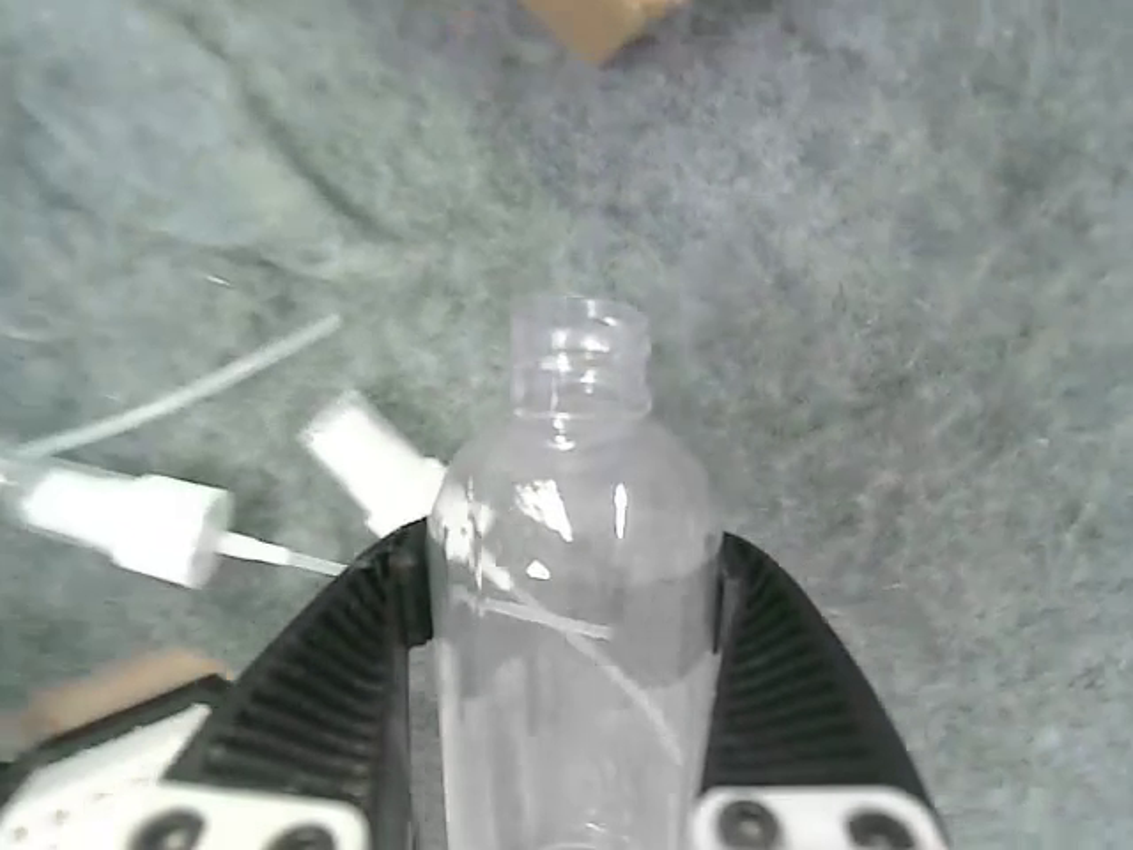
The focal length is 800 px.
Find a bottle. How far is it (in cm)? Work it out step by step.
Position in the image: (576, 532)
Endpoints: (431, 572), (716, 572)
Size in the image = 716 - 431 = 285 px
Physical size: about 4.4 cm
Distance = focal length * physical size / size in the image = 800 * 4.4 / 285 = 12.4 cm
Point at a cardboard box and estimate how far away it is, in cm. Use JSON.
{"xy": [595, 27], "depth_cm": 18.0}
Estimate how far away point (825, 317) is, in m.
0.208
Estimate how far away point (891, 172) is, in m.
0.202
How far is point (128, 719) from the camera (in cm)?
20.1
